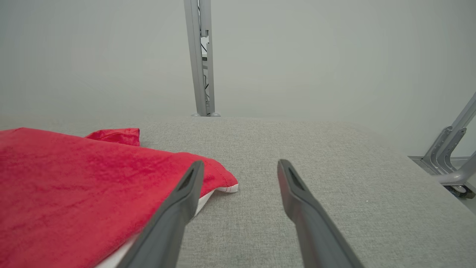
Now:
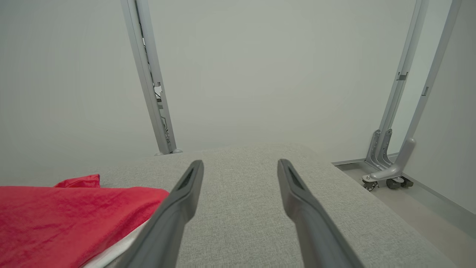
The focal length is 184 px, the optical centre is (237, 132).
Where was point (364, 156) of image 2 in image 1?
[423, 154]
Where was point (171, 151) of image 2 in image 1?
[208, 113]
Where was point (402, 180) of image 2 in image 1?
[464, 190]
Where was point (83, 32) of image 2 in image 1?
out of view
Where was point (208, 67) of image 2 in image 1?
[266, 18]
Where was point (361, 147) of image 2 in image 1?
[423, 144]
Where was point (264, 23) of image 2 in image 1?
out of view
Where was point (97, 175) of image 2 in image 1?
[137, 130]
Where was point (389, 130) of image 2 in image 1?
[462, 129]
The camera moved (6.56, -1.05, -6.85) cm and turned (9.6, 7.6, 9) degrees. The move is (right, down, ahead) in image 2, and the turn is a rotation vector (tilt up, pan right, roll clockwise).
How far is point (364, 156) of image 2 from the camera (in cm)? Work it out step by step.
In image 1: (423, 154)
Lens distortion: too large to triangulate
Depth by eye: about 90.8 cm
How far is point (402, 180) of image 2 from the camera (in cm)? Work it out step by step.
In image 1: (464, 190)
Lens distortion: too large to triangulate
Depth by eye: about 75.4 cm
